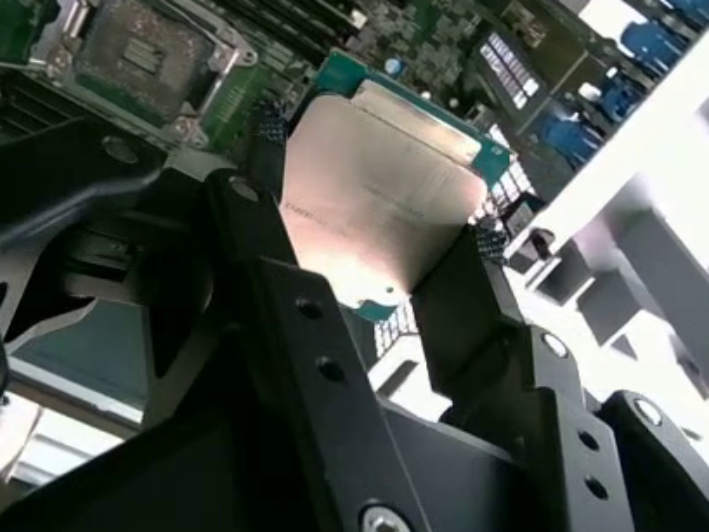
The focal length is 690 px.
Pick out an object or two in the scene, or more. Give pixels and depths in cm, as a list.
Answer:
- cpu [383, 182]: 14.4 cm

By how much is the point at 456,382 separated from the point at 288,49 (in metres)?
0.262

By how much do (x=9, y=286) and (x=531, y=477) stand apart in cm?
7.1

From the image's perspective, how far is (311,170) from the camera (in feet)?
0.459

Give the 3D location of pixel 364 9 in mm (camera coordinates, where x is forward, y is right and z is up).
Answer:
(343, 5, 129)

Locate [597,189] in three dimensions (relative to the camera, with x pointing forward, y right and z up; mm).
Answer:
(236, 82, 26)

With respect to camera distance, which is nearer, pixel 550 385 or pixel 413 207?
pixel 550 385

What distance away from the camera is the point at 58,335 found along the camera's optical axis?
29.4 cm

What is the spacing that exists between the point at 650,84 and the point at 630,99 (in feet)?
0.038

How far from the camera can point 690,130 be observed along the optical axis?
40.6 cm

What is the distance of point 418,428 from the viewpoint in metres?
0.089

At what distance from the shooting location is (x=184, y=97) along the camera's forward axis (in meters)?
0.363

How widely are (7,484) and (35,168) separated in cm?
4.4

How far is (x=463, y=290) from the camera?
142mm

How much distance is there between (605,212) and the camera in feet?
1.423

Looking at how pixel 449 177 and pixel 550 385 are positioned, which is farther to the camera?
pixel 449 177

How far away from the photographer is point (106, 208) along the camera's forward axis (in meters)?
0.097

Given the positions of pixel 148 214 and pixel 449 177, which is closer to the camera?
pixel 148 214
